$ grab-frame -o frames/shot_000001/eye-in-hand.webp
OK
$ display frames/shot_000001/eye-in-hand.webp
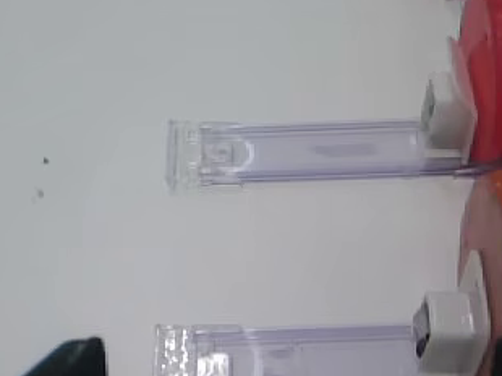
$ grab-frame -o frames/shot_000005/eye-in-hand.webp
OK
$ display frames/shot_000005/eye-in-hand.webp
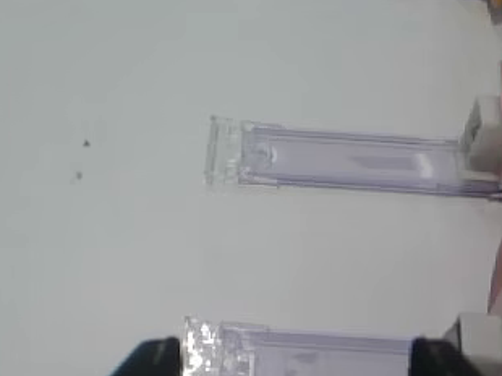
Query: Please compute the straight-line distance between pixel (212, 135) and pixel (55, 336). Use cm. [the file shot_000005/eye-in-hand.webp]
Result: 12.7
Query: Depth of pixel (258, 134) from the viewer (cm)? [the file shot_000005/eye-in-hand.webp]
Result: 40.7
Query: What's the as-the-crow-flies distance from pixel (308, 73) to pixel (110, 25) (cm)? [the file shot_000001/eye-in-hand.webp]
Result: 11.9
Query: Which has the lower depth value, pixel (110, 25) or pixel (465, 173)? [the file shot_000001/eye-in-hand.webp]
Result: pixel (465, 173)
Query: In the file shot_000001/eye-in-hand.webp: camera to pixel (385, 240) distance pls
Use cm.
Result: 36.4
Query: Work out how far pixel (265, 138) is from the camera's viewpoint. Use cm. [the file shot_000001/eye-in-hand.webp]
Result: 40.2
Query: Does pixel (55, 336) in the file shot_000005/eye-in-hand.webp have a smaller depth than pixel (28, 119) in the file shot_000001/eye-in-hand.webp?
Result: yes
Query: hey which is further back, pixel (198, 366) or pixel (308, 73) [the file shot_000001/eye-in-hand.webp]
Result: pixel (308, 73)
